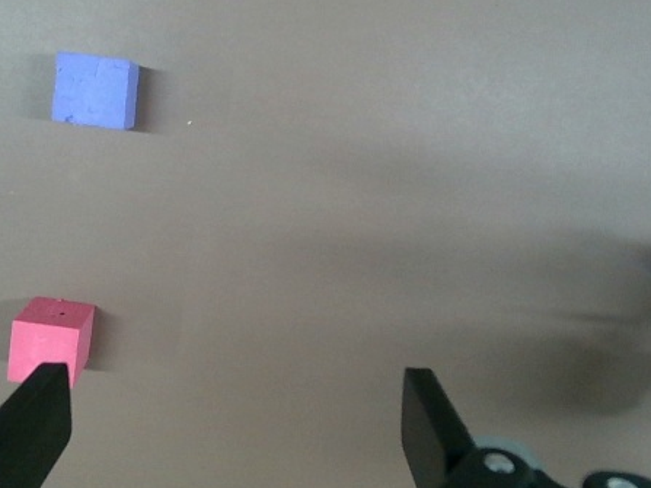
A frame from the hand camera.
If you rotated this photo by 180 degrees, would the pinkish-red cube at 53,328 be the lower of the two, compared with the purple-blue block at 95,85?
No.
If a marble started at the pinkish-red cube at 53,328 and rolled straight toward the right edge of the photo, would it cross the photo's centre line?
Yes.
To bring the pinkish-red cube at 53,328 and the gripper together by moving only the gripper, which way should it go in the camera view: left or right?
Left.
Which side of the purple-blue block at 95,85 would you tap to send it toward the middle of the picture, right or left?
Left.
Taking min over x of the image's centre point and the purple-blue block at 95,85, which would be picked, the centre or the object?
The object.
